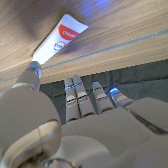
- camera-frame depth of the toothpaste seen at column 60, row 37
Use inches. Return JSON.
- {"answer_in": 5.3}
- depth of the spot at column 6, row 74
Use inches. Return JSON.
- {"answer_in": 11.6}
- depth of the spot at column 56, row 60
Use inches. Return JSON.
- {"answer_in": 9.6}
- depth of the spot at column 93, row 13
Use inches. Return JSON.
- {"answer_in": 5.0}
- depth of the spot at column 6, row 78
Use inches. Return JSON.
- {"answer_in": 13.1}
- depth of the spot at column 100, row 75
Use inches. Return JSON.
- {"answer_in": 23.5}
